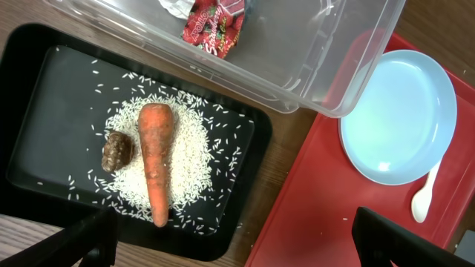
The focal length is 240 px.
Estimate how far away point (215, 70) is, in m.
0.282
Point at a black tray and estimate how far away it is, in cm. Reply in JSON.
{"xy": [37, 88], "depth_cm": 25.6}
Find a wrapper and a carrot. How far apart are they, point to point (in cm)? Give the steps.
Wrapper: at (211, 27), depth: about 26.1 cm
Carrot: at (154, 160), depth: about 25.9 cm
Difference in the image plane: about 15.7 cm
Depth difference = 26.1 - 25.9 = 0.2 cm
Straight-line distance = sqrt(difference in the image plane^2 + depth difference^2) = sqrt(15.7^2 + 0.2^2) = 15.7 cm
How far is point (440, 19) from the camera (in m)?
0.347
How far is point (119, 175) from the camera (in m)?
0.281
